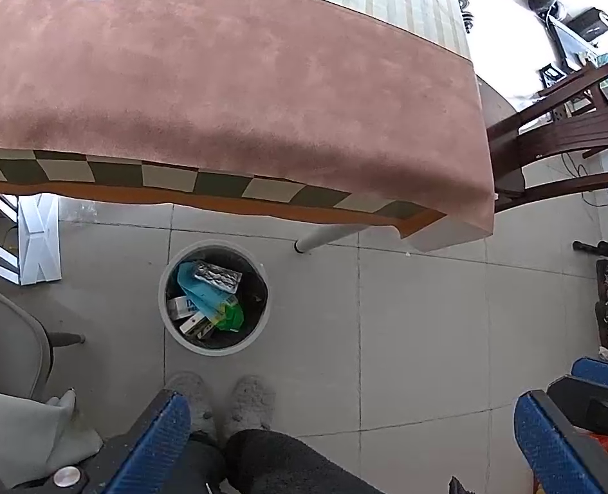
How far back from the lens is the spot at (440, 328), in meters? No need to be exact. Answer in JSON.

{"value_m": 1.30}

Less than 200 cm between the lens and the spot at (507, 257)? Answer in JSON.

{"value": true}

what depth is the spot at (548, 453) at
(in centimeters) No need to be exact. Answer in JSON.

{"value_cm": 8}

